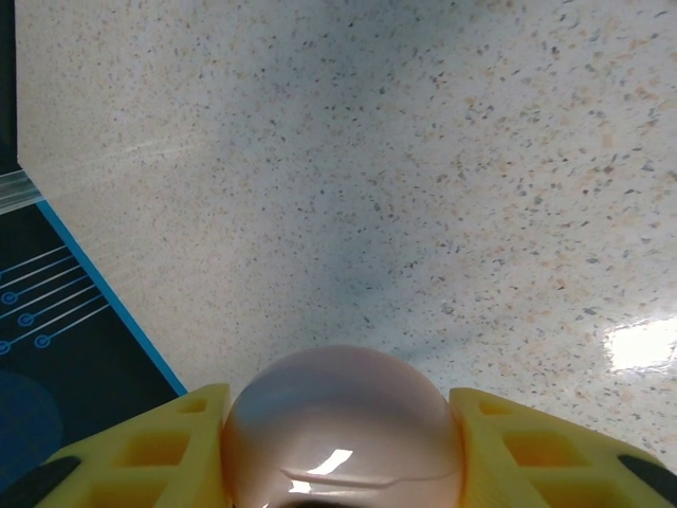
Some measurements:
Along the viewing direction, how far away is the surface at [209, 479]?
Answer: It's 0.070 m away.
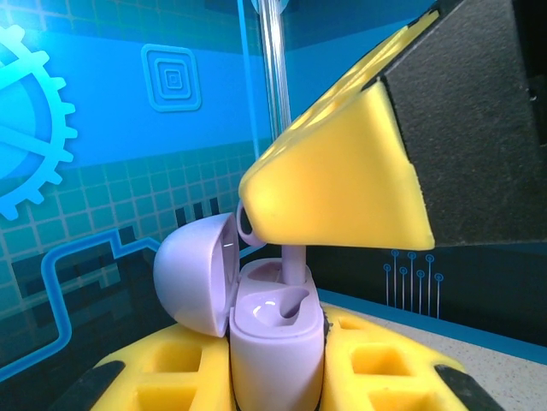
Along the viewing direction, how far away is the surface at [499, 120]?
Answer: It's 0.063 m away.
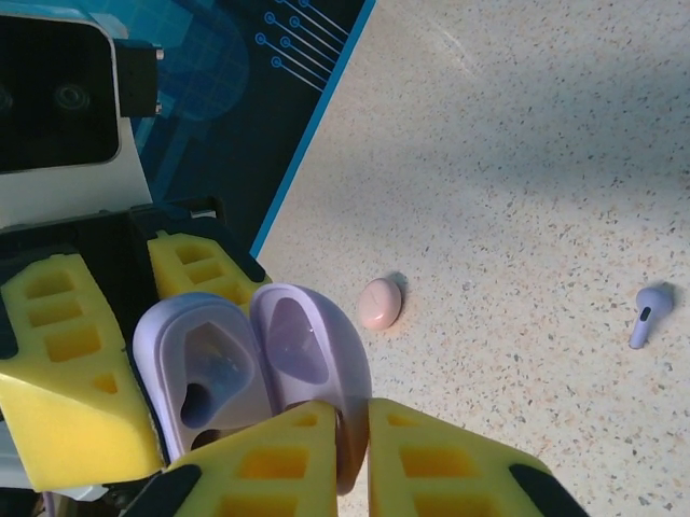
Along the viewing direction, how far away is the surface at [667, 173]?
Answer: It's 0.239 m away.
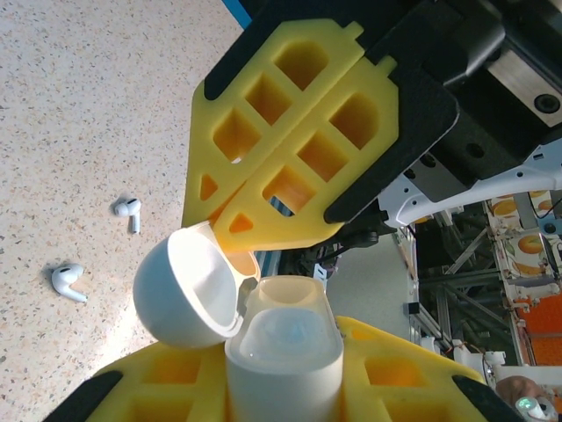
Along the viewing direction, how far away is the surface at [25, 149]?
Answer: It's 0.263 m away.
